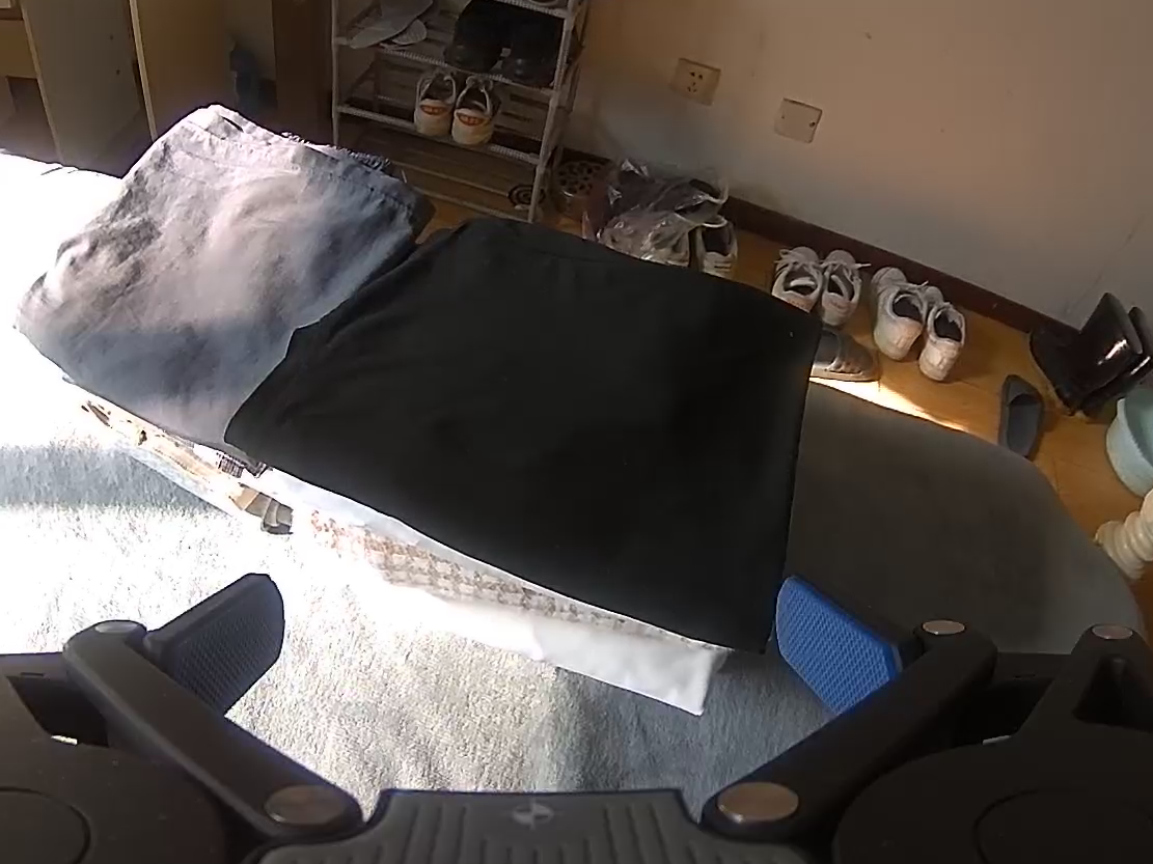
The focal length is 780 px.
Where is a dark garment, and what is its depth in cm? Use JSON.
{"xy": [577, 412], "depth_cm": 41.1}
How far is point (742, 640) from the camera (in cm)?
34.2
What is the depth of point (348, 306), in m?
0.450
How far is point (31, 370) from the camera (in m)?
0.597
